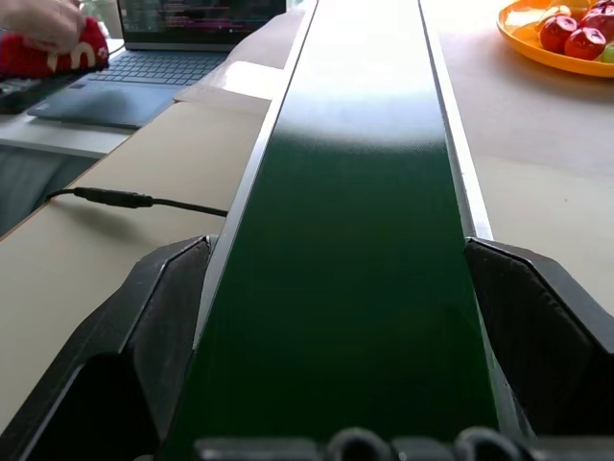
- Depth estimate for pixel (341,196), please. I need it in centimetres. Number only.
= 13.9
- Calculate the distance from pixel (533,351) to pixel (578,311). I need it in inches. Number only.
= 0.5
